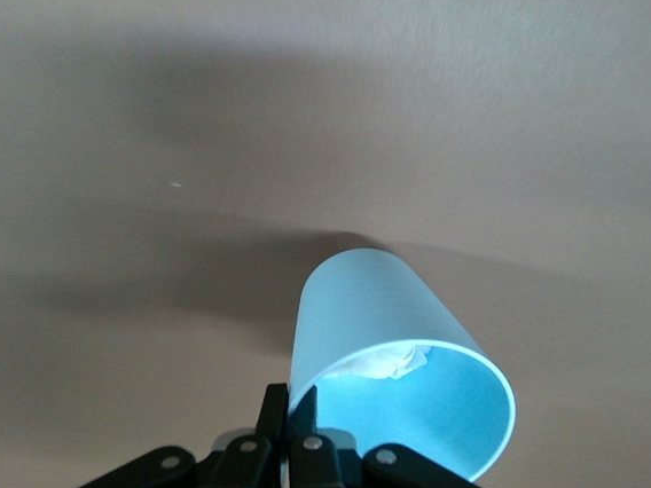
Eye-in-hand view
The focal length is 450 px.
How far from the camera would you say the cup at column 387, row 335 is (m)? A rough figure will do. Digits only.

0.13

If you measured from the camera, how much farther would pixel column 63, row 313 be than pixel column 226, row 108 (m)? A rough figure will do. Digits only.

0.05

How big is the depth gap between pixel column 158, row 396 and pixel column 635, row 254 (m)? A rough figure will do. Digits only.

0.05

